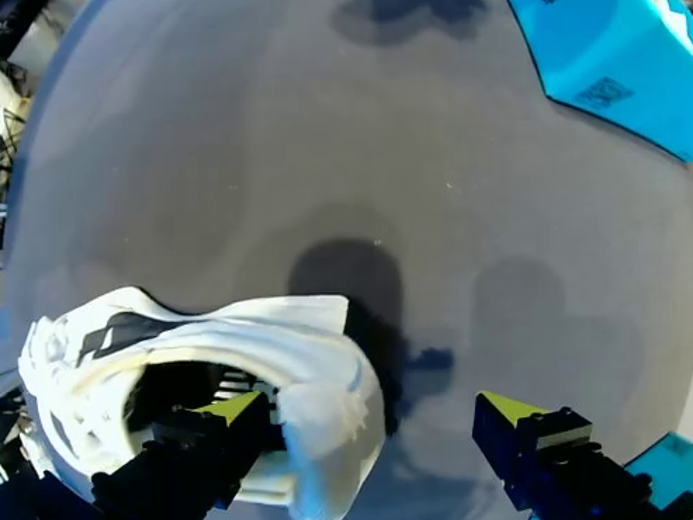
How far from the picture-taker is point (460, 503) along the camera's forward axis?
0.175 m

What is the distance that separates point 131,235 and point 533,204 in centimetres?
29.7

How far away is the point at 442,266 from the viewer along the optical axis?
0.587 feet

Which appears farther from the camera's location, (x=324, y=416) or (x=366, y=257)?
(x=366, y=257)

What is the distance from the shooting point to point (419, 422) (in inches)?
6.97

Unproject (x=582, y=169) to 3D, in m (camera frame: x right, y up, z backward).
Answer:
(0.192, 0.082, -0.180)

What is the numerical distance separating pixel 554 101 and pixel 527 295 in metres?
0.172

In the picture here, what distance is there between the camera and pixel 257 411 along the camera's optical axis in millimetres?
92

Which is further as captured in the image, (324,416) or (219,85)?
(219,85)

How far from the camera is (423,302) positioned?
7.03 inches

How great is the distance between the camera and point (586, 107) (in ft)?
0.556

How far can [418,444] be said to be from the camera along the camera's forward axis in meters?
0.177

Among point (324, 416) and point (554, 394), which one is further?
point (554, 394)

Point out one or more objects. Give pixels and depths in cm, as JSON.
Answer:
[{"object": "white shoe", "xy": [170, 356], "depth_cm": 9.0}]

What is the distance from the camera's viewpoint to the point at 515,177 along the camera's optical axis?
180mm

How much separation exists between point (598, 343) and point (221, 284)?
0.983ft

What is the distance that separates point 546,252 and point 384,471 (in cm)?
20.2

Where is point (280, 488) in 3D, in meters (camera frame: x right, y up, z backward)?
(-0.028, -0.086, -0.087)
